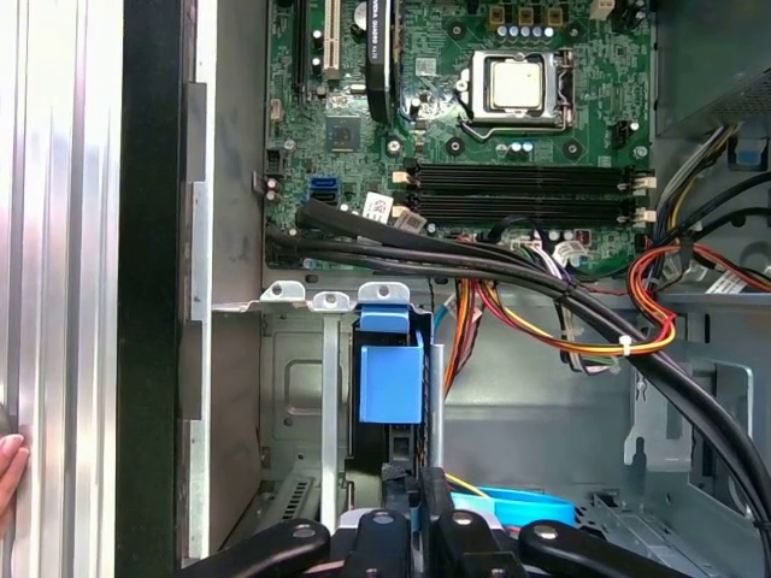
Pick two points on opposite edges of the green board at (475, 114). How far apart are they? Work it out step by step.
Actual size ≈ 23.8 cm
Edge pixels: (281, 114), (648, 114)
Size in the image = 648 - 281 = 367 px
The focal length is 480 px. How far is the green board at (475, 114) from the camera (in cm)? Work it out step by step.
Depth = focal length × actual size / size in the image = 480 × 23.8 / 367 = 31.1 cm
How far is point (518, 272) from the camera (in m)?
0.240
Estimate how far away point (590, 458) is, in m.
0.319
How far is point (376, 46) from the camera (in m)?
0.237
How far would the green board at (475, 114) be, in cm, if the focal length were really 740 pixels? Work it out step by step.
Depth = focal length × actual size / size in the image = 740 × 23.8 / 367 = 48.0 cm
